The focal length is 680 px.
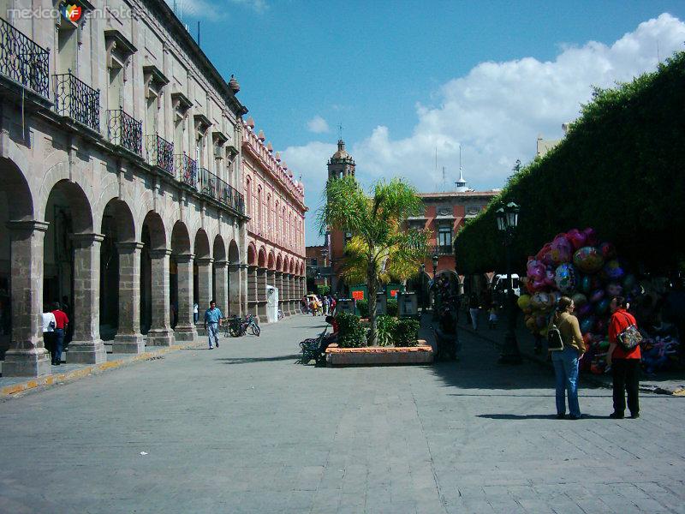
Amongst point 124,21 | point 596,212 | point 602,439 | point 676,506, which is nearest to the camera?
point 676,506

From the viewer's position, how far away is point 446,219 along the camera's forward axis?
68625mm

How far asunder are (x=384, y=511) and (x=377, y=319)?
13.1 metres

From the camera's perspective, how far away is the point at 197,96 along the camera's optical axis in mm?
27578

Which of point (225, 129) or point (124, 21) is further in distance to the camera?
point (225, 129)

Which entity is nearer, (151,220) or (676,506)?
(676,506)

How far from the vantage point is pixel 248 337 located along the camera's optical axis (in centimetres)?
2833

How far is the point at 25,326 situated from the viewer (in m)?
13.9

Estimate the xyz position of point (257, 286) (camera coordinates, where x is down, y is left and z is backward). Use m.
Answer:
(1.74, 5.01, -40.06)

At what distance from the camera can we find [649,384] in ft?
38.7

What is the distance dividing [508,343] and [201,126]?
17048 mm

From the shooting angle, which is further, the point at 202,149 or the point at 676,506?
the point at 202,149

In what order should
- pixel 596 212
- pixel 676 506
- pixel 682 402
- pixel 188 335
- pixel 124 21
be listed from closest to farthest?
pixel 676 506 → pixel 682 402 → pixel 596 212 → pixel 124 21 → pixel 188 335

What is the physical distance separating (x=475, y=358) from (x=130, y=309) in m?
9.81

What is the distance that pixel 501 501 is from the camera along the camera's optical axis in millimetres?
5418

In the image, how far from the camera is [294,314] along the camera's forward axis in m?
56.5

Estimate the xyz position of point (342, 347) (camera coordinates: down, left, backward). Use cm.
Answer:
(225, -1, -1698)

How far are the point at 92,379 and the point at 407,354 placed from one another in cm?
705

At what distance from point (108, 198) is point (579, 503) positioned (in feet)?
50.4

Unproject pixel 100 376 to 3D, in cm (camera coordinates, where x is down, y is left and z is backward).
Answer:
(270, 547, -1539)

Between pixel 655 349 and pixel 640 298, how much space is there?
165 centimetres

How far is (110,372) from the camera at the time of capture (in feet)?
53.2

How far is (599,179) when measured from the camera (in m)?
16.0
